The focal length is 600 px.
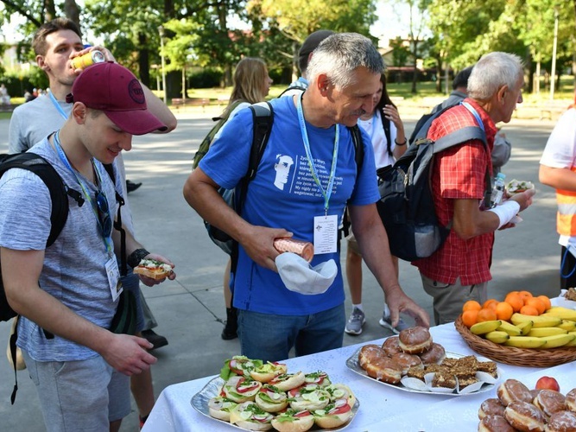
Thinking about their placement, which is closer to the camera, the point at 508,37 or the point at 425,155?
the point at 425,155

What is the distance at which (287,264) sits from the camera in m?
1.96

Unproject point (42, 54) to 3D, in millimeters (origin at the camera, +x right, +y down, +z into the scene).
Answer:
(-1299, -854, 3184)

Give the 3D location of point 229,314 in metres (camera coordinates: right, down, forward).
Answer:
(-0.47, 0.78, 4.75)

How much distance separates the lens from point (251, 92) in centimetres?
479

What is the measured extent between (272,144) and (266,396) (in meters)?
0.97

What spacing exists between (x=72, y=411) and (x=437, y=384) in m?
1.24

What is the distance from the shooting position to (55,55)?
312cm

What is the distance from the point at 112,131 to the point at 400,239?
161cm

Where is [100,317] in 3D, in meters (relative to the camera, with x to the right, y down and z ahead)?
(-0.67, 0.36, 2.15)

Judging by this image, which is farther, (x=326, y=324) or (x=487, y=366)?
(x=326, y=324)

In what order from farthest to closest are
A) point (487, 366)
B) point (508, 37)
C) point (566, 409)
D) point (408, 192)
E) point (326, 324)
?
point (508, 37), point (408, 192), point (326, 324), point (487, 366), point (566, 409)

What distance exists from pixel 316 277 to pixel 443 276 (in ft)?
4.16

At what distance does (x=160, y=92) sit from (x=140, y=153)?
1390 inches

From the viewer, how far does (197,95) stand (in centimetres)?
4347

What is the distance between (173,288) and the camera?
591 centimetres

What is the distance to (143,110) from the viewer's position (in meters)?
2.01

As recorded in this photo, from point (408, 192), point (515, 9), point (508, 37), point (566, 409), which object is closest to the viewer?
point (566, 409)

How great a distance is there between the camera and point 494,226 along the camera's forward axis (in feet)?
9.29

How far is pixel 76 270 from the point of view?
6.68ft

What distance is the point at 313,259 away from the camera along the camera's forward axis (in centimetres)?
238

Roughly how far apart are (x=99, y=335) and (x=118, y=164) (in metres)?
1.60

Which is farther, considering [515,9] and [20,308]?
[515,9]
